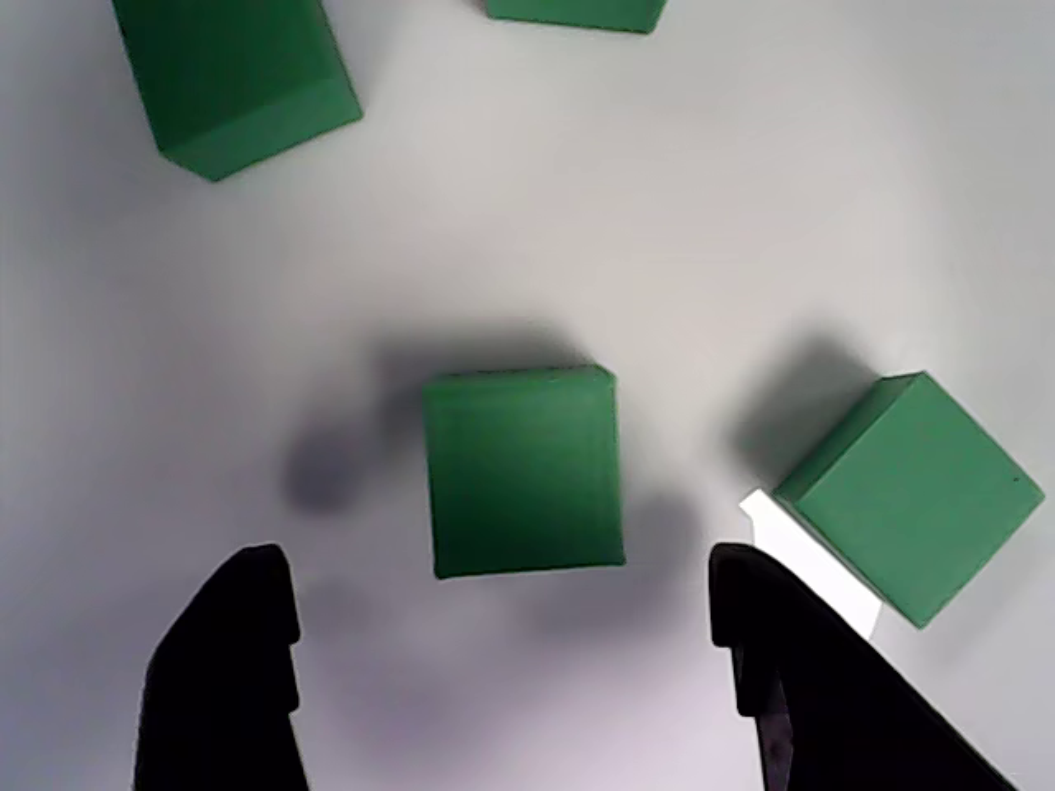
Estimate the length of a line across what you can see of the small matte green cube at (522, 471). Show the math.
True span ~ 2.1 cm
Endpoints: (428, 478), (619, 465)
Apparent span = sqrt((619 - 428)**2 + (478 - 465)**2) = 191 px
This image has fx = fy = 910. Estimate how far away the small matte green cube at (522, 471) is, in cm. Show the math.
Distance = focal length * true span / apparent span = 910 * 2.1 / 191 = 10.0 cm
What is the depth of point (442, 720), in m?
0.12
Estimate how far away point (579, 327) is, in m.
0.12
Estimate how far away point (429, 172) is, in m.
0.12
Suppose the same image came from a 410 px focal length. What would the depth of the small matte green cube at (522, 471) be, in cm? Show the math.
Distance = focal length * true span / apparent span = 410 * 2.1 / 191 = 4.5 cm
